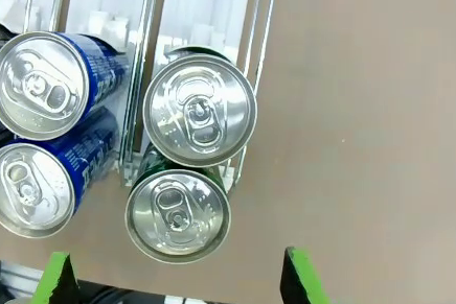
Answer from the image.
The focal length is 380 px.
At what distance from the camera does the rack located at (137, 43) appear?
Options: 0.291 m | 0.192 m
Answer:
0.291 m
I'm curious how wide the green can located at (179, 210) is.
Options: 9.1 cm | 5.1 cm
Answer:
5.1 cm
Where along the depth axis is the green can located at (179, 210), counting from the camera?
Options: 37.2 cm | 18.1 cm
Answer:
18.1 cm
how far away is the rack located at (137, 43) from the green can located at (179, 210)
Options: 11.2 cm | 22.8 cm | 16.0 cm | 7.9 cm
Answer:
16.0 cm
